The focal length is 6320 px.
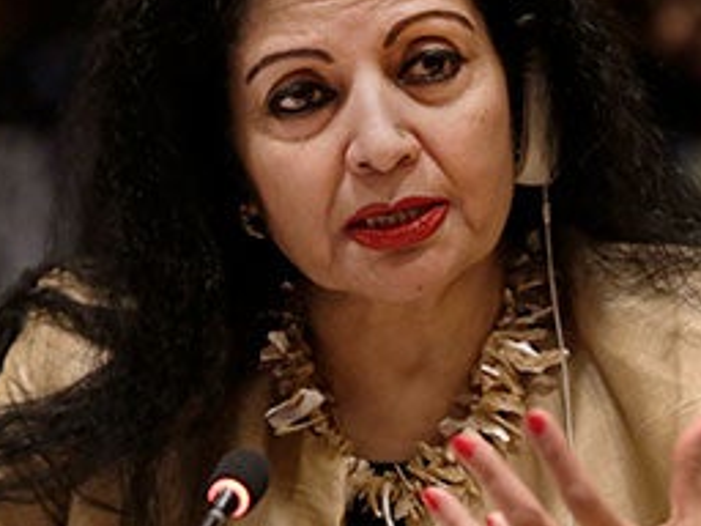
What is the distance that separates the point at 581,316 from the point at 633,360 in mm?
126

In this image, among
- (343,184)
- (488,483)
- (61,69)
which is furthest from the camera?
(61,69)

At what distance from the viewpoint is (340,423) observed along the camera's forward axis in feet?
17.6

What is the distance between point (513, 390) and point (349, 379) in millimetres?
177

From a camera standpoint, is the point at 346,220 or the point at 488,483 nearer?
the point at 488,483

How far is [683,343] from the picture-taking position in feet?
17.1

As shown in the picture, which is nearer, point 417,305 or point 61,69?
point 417,305

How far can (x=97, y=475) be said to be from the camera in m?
5.24

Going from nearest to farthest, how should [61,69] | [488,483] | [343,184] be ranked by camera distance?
[488,483], [343,184], [61,69]

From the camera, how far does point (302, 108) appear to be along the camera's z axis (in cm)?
520

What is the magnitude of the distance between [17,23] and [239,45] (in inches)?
185

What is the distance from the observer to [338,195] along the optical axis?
5119mm

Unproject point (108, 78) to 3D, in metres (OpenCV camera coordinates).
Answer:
(-0.21, -0.16, 5.46)

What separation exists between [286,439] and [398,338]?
0.42 ft

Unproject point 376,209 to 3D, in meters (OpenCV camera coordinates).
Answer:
(0.02, -0.04, 5.10)

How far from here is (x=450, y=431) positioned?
5287mm

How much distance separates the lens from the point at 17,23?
996cm

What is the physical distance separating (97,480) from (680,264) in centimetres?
53

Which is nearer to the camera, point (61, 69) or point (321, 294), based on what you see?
point (321, 294)

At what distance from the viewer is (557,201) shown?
5405mm

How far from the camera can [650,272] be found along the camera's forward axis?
17.5ft

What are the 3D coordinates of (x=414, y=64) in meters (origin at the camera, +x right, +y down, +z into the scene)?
(0.05, -0.16, 5.15)

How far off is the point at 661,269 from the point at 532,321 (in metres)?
0.12
